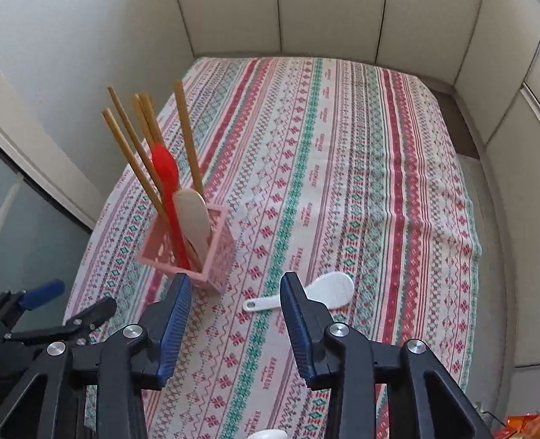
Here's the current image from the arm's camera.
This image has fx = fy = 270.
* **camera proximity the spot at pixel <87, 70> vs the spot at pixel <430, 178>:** The spot at pixel <430, 178>.
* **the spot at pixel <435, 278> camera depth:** 32 centimetres.
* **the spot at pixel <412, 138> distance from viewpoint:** 44 centimetres.
